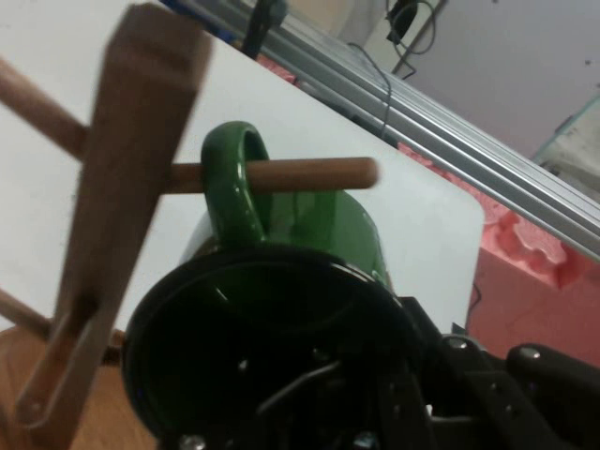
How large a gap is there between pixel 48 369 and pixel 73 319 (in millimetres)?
22

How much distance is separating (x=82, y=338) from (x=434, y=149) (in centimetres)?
74.3

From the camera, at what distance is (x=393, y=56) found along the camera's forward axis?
102.5cm

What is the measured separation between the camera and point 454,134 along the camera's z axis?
0.846 m

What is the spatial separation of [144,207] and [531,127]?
99.7 cm

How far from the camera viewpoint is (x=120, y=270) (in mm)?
198

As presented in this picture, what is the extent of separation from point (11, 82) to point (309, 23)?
77.4 centimetres

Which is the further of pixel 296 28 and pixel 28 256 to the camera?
pixel 296 28

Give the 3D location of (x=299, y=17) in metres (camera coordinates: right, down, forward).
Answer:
(-0.001, -0.317, 0.872)

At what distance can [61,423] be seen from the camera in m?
0.315

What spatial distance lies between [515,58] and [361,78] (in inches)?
11.96

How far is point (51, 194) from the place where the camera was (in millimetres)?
469

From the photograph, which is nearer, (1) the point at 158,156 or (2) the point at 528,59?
(1) the point at 158,156

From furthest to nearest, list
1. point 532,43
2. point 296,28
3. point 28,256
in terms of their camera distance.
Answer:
point 532,43
point 296,28
point 28,256

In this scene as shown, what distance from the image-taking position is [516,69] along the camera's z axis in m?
0.974

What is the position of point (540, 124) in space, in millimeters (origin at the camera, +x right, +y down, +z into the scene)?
(430, -180, 1024)

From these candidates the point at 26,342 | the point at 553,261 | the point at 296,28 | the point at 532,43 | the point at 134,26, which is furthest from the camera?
the point at 553,261

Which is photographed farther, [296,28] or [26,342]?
[296,28]

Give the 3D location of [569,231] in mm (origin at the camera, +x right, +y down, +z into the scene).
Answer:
(421, 10, 896)

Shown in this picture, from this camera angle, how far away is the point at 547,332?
3.713 ft

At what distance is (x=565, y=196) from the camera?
885 mm

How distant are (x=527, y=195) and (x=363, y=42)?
0.380 meters

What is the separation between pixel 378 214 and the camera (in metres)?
0.617
